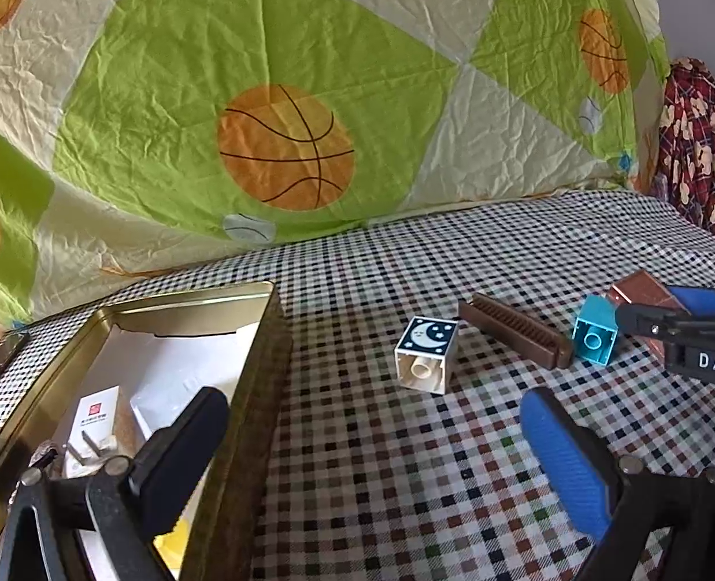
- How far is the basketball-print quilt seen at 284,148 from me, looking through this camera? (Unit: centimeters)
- 37.2 cm or so.
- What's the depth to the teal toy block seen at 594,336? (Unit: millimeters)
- Looks like 198 mm.
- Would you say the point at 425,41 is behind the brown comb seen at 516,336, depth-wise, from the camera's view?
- yes
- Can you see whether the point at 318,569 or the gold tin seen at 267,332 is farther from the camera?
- The gold tin seen at 267,332 is the more distant one.
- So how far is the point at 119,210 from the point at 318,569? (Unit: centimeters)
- 43.4 cm or so.
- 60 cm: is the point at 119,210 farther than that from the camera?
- no
